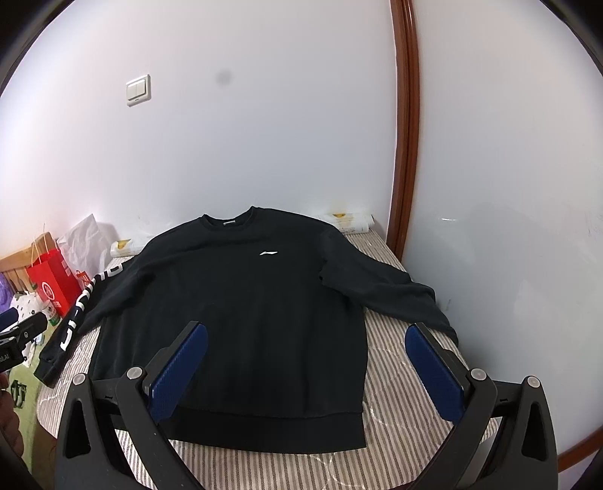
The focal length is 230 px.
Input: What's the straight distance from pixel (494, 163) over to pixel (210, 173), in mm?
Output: 708 mm
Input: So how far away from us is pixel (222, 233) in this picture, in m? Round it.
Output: 0.65 m
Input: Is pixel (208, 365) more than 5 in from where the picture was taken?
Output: yep
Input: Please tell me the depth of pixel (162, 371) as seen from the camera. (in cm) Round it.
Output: 7 cm
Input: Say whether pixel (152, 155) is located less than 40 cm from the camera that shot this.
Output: nope
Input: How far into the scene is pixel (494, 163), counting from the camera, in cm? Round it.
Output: 30 cm
